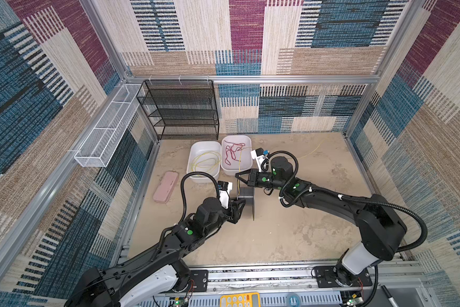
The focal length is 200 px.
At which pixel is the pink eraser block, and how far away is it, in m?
(163, 193), 0.954 m
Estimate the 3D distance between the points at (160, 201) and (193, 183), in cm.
17.0
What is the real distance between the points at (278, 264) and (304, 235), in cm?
16.0
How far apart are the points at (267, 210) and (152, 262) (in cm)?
56.5
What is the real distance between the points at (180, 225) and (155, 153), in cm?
71.8
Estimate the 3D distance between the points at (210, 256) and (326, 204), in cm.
51.1
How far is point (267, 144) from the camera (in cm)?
120.0
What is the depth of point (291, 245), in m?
0.829
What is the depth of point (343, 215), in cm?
52.8
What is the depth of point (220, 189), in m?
0.677
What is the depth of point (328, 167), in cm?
108.7
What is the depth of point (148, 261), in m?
0.480
